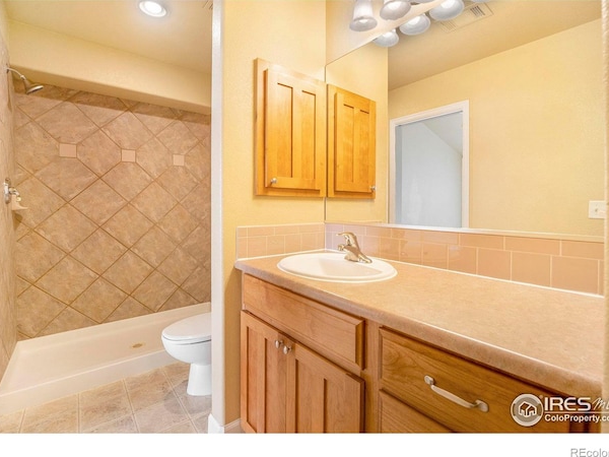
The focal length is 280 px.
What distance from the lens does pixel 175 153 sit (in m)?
2.66

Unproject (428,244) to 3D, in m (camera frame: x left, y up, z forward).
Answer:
(-0.53, -0.07, 1.18)

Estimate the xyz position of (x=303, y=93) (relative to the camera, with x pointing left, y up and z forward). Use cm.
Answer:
(0, 73, 152)

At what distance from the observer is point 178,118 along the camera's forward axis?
266 cm

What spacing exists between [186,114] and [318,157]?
1781mm

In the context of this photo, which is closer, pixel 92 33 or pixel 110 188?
pixel 92 33

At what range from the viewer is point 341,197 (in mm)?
1624

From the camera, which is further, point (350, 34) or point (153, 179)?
point (153, 179)

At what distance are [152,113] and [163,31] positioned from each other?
2.56 ft

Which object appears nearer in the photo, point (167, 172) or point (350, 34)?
point (350, 34)

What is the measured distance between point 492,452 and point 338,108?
157 cm

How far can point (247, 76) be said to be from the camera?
1.33 meters

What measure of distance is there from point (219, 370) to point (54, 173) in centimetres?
199

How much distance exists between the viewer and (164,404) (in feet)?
5.40

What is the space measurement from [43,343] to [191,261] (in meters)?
1.18

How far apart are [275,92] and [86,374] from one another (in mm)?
2016

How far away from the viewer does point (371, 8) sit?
1.39m

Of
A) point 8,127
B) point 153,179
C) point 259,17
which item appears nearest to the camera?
point 259,17

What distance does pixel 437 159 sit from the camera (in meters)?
1.19

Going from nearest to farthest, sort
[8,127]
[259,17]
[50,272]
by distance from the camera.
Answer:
[259,17], [8,127], [50,272]

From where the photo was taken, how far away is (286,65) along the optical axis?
1471 mm

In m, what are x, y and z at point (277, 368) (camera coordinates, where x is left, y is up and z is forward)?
(0.10, -0.53, 1.07)

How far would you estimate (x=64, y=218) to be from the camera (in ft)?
7.18
